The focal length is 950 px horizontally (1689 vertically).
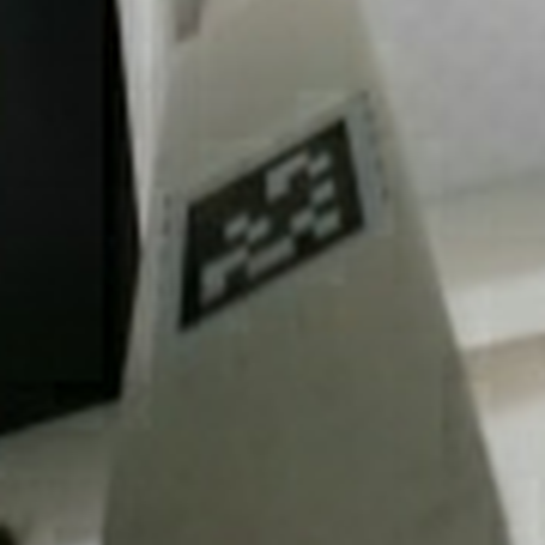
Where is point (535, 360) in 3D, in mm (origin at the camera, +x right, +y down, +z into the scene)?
(47, 9, 171)

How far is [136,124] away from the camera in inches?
6.69

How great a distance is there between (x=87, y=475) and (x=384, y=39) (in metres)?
0.074

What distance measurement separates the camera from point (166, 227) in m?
0.120

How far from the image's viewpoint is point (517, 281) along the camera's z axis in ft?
0.586

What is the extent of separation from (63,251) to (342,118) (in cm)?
8.8

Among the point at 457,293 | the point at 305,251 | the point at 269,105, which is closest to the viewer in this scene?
the point at 305,251

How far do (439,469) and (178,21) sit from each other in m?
0.121

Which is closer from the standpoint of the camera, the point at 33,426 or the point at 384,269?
the point at 384,269

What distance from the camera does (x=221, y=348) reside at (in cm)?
9.4

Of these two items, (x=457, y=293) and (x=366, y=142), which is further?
(x=457, y=293)

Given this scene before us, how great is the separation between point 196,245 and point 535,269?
0.090m

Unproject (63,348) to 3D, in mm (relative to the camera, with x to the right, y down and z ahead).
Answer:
(-42, 8, 197)

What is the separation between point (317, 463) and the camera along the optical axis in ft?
0.251

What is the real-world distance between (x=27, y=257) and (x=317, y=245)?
106 mm

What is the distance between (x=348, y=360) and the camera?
3.33 inches

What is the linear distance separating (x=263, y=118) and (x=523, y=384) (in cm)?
6.6

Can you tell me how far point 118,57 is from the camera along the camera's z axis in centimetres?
18.4

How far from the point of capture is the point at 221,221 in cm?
11.3

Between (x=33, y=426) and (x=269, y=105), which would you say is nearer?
(x=269, y=105)

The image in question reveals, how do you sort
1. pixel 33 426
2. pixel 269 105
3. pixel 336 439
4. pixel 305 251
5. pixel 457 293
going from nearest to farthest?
pixel 336 439, pixel 305 251, pixel 269 105, pixel 457 293, pixel 33 426

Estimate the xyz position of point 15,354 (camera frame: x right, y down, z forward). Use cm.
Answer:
(-5.2, 0.9, 19.7)

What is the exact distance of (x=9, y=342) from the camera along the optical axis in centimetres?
19.7
